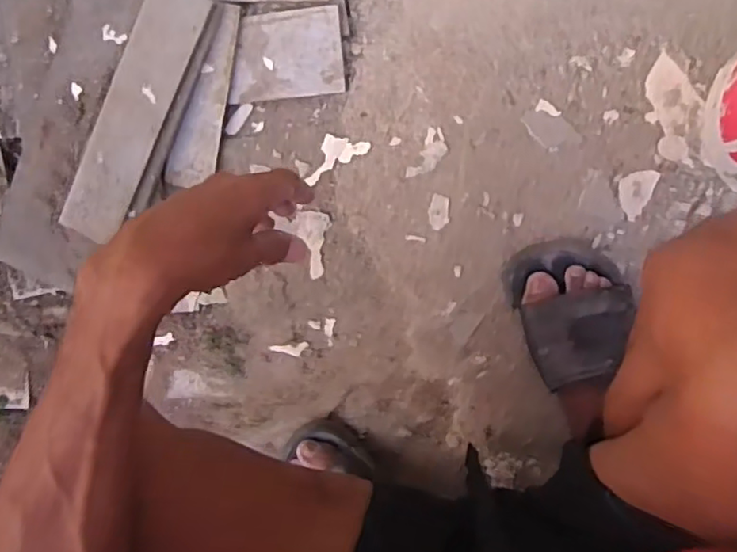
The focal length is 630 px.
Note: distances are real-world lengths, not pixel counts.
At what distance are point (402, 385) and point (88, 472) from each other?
16.87 inches

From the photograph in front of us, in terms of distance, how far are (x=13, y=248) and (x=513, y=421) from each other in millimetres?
602

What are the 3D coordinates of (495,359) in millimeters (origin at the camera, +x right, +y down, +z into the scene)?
(135, 90, 672)

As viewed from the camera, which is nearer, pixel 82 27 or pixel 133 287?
pixel 133 287

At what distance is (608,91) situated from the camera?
0.627m

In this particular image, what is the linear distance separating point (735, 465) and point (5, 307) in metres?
0.773

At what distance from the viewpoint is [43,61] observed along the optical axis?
0.675m

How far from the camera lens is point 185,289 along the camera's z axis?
1.090 feet

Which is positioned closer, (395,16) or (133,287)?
(133,287)

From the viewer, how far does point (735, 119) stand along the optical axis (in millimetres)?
558

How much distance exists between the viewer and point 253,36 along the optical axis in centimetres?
66.3

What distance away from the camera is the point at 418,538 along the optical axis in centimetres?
49.4

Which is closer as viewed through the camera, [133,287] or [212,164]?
[133,287]

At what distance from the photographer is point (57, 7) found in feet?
2.180

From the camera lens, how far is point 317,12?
0.647 meters

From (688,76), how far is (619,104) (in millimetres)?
67

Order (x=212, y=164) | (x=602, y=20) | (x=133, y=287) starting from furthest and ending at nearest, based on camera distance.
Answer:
(x=212, y=164)
(x=602, y=20)
(x=133, y=287)

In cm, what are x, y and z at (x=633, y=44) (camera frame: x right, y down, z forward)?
(25.7, -22.5, 62.1)

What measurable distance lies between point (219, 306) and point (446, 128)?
32.7 cm

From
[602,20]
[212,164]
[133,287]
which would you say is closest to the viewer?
[133,287]

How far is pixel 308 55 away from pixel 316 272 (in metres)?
0.232

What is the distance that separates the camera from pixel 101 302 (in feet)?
1.023

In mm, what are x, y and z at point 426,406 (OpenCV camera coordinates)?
(65, 147, 704)
